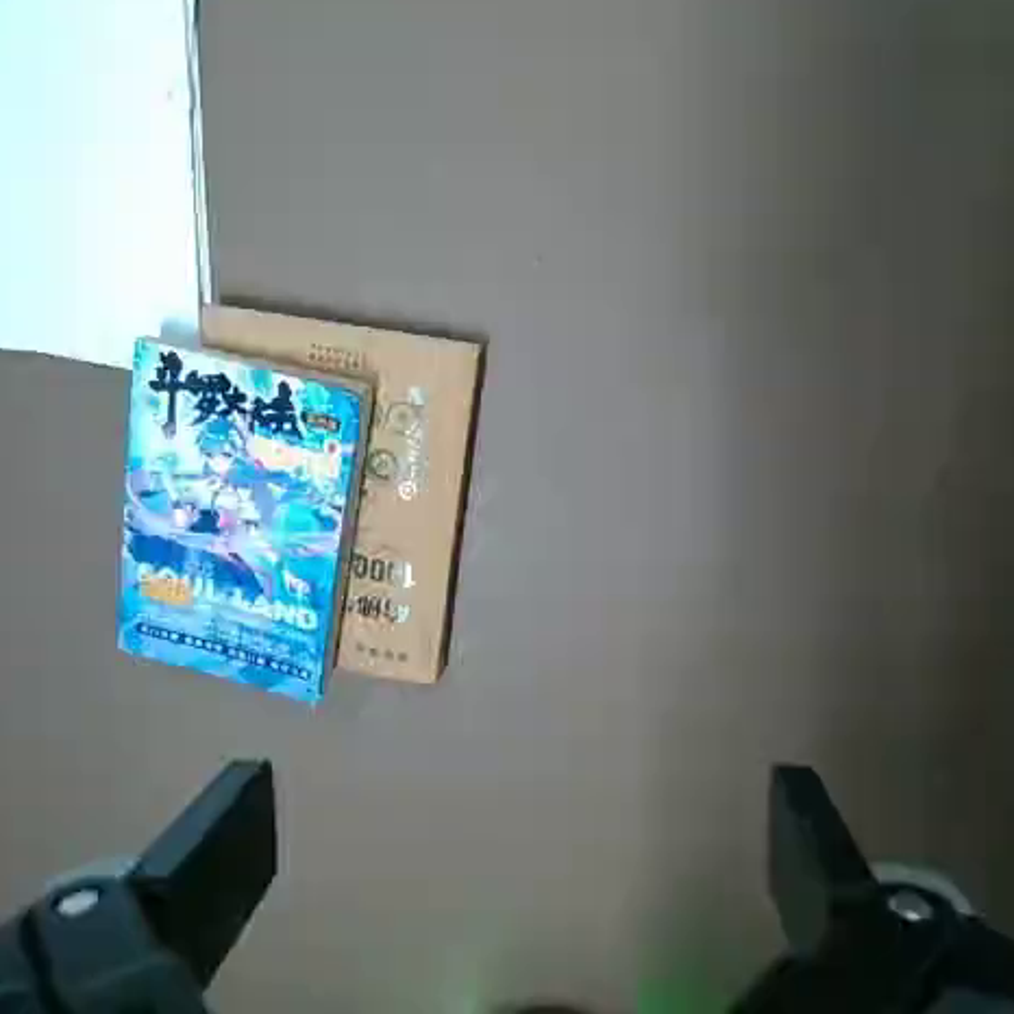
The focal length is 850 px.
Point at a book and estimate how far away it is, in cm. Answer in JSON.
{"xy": [246, 449], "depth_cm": 51.0}
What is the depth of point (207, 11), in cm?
47.5
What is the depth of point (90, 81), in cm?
48.8
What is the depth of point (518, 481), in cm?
54.7
